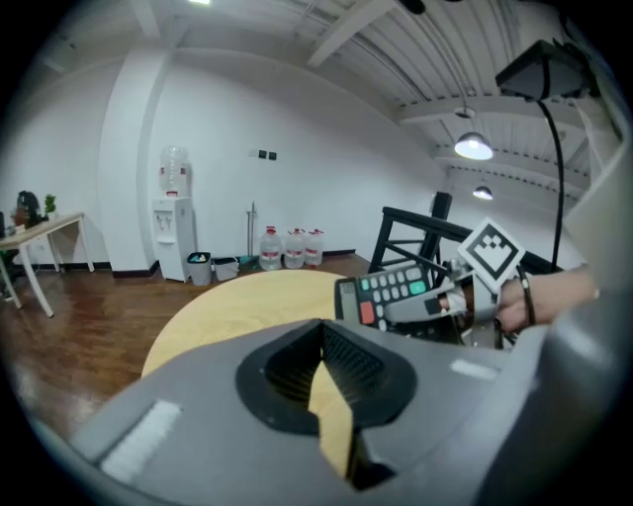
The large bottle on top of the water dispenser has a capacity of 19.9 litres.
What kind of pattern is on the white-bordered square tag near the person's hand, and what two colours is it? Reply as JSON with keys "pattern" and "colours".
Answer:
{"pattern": "blocky pixel-like marker", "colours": ["black", "white"]}
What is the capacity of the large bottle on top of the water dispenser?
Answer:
The bottle on the dispenser has a capacity of 19.9 litres.
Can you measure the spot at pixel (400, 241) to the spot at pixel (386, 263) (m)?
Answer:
0.22 m.
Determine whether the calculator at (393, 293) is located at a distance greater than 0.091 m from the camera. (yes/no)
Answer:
Yes.
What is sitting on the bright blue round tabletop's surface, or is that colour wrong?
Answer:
The colour is wrong; it's light yellow wood.
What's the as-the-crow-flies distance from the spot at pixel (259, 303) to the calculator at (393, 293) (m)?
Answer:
0.27 m.
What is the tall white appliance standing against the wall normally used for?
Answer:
Dispensing drinking water
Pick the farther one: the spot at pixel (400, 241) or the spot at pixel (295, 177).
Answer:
The spot at pixel (295, 177).
